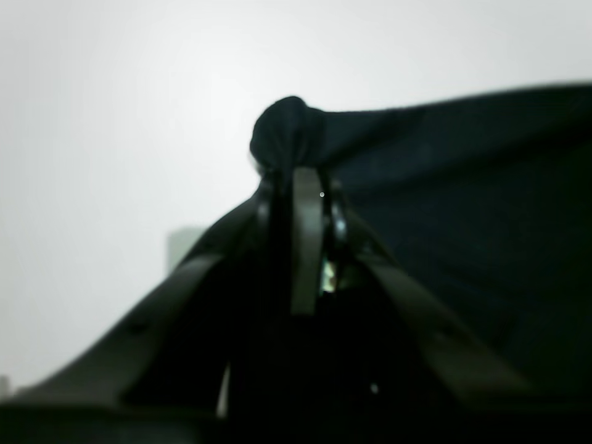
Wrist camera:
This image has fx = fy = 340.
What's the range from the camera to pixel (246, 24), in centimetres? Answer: Approximately 14.0 cm
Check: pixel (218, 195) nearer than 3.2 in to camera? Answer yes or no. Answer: No
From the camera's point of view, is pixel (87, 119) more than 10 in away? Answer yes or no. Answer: No
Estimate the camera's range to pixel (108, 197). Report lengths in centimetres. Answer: Approximately 13.3 cm
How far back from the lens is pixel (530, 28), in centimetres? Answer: Approximately 14.0 cm
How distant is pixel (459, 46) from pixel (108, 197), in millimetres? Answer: Approximately 156 mm
